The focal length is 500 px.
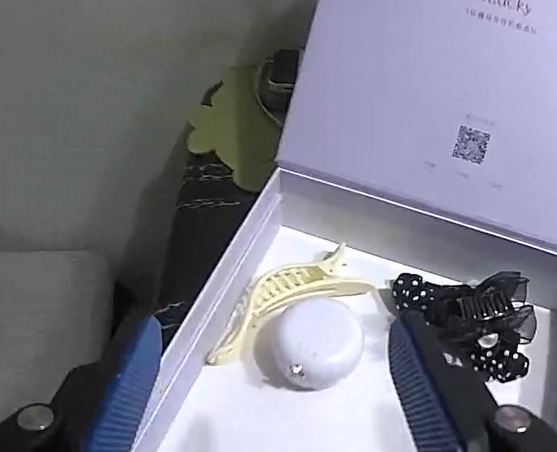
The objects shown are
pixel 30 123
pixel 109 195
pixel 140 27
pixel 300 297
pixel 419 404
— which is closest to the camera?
pixel 419 404

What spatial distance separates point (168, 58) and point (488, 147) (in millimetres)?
332

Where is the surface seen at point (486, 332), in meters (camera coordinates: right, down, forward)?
(0.115, 0.061, 0.257)

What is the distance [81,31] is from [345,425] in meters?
0.431

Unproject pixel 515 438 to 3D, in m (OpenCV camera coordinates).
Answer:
(0.039, 0.036, 0.071)

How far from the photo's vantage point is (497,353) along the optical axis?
26.9 cm

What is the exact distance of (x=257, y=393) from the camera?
10.99 inches

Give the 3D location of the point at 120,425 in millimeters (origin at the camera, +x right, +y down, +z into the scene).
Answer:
(-30, 39, 87)

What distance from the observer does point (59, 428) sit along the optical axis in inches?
2.89

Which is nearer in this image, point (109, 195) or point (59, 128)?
point (59, 128)

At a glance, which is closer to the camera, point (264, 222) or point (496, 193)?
point (496, 193)

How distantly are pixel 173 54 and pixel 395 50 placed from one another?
0.267 m

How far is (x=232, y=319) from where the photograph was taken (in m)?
0.301

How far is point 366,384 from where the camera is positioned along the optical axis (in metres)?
0.283

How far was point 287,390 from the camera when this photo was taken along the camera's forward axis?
0.922ft

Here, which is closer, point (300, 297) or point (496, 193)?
point (496, 193)

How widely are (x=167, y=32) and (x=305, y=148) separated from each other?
236 millimetres

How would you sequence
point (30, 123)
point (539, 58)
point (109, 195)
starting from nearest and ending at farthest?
1. point (539, 58)
2. point (30, 123)
3. point (109, 195)

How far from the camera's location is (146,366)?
107 millimetres

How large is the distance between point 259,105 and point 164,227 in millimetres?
303

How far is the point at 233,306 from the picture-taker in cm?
30.2

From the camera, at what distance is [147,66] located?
481 millimetres

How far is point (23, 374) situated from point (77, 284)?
152mm
